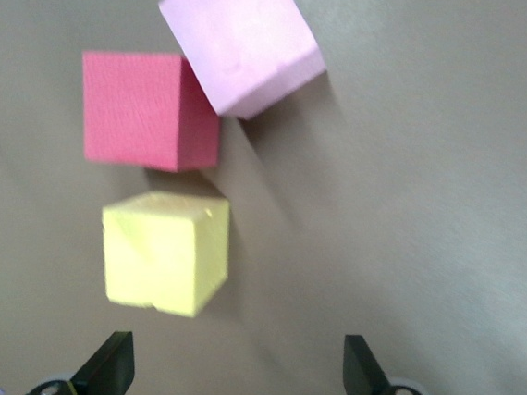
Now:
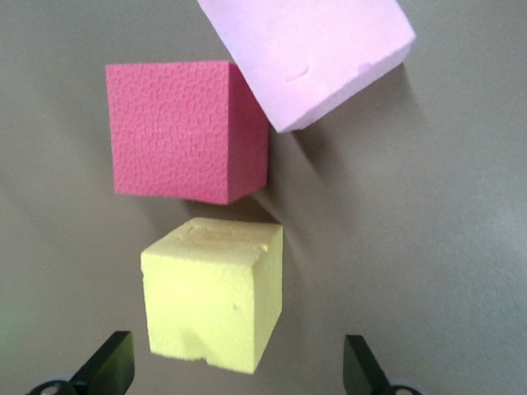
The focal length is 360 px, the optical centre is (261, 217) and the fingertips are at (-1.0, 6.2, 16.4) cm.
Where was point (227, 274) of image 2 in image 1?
[173, 227]
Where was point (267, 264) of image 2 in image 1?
[211, 227]
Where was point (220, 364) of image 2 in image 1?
[166, 309]
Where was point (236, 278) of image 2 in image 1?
[180, 232]
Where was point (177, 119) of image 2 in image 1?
[138, 99]
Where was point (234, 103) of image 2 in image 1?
[185, 89]
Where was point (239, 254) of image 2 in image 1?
[185, 214]
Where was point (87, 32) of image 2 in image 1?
[69, 27]
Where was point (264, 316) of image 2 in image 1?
[207, 271]
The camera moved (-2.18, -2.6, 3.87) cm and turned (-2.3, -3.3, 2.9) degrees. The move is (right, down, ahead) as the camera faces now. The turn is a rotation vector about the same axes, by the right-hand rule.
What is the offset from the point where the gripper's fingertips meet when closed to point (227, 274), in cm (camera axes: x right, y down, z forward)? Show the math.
Match in image 1: (173, 227)
Lens distortion: small
Without the rotation = (173, 227) rotated by (2.3, 3.3, -2.9) degrees = (195, 216)
Shift in y = 216 - 274 = -58 px
Pixels from centre = 216 - 217 = -1 px
Depth = (focal length * move down - pixels from centre * move ahead) / shift = (360 * (-2.6) - (-1) * 3.87) / (-58) = (-936 - (-3.87)) / (-58) = -932.13 / (-58) = 16.1 cm
Right of the camera = (x - centre x) * depth / focal length = (227 - 261) * 16.1 / 360 = -1.5 cm
Down from the camera = (y - centre y) * depth / focal length = (274 - 217) * 16.1 / 360 = 2.5 cm
Offset = (right, down, depth) - fingertips = (-1.5, 2.5, 16.1) - (-1.0, 6.2, 16.4) = (-0.5, -3.7, -0.3) cm
Between the fingers? no
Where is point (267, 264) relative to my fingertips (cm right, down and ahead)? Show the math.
Match in image 1: (211, 227)
Lens distortion: small
Without the rotation = (211, 227) rotated by (2.3, 3.3, -2.9) degrees = (232, 215)
Shift in y = 215 - 264 = -49 px
Pixels from centre = 215 - 217 = -2 px
Depth = (focal length * move down - pixels from centre * move ahead) / shift = (360 * (-2.6) - (-2) * 3.87) / (-49) = (-936 - (-7.74)) / (-49) = -928.26 / (-49) = 18.9 cm
Right of the camera = (x - centre x) * depth / focal length = (267 - 261) * 18.9 / 360 = 0.3 cm
Down from the camera = (y - centre y) * depth / focal length = (264 - 217) * 18.9 / 360 = 2.5 cm
Offset = (right, down, depth) - fingertips = (0.3, 2.5, 18.9) - (-1.0, 6.2, 16.4) = (1.3, -3.7, 2.5) cm
Between the fingers? no
